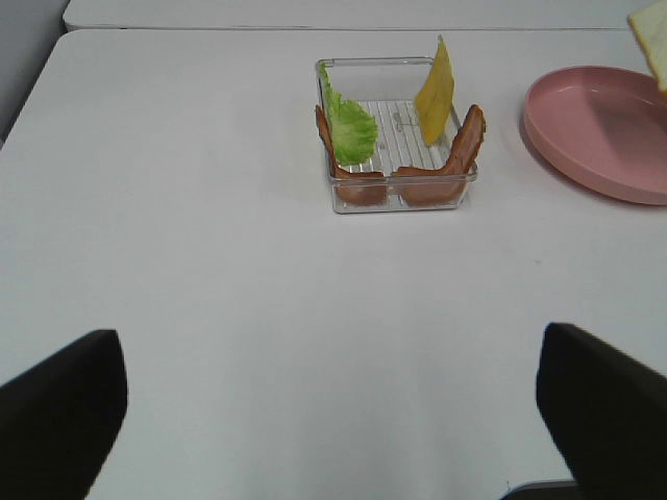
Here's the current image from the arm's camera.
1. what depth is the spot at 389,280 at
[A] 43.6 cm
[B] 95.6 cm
A
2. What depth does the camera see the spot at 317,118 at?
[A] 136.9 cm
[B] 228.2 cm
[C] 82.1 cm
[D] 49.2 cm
D
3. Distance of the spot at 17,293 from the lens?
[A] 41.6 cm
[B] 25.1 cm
A
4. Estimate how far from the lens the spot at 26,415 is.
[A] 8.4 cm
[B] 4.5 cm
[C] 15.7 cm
A
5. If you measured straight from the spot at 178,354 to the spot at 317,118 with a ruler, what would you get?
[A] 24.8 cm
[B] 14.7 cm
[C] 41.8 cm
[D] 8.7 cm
A
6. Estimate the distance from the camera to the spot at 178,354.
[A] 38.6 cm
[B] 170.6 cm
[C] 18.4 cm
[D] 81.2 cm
A
